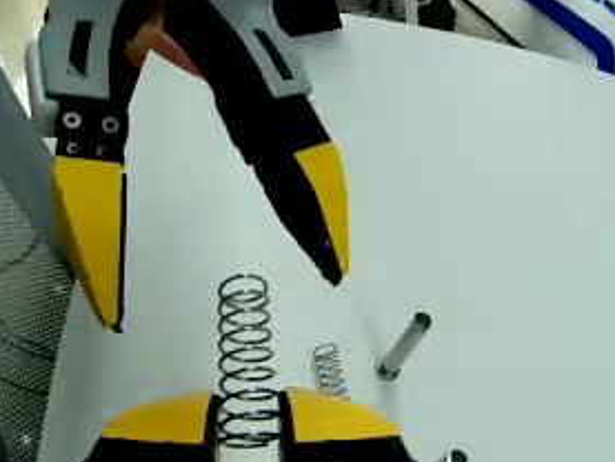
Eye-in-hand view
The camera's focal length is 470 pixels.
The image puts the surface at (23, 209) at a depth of 28.4 cm.
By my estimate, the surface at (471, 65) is 70.0 cm from the camera.
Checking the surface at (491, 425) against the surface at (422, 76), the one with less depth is the surface at (491, 425).
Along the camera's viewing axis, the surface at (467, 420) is 27.5 cm out.
